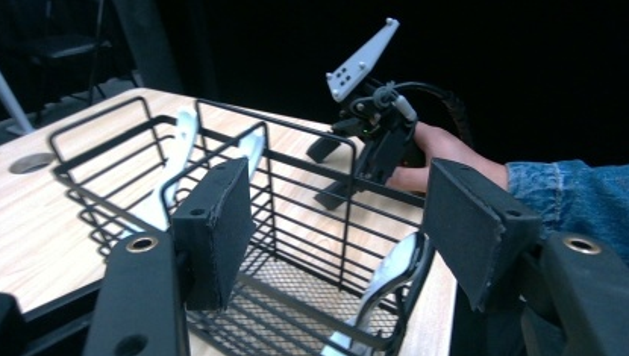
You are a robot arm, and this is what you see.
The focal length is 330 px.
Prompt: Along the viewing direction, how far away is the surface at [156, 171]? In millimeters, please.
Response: ~400 mm.

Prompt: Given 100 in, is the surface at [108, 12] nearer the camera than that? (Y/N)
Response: Y.

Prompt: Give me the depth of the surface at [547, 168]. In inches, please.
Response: ~12.1 in.

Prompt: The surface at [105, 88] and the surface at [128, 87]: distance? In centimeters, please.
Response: ~14.6 cm.

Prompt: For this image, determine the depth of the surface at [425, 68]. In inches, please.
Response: ~34.4 in.

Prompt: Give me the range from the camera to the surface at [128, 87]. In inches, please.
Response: ~86.9 in.

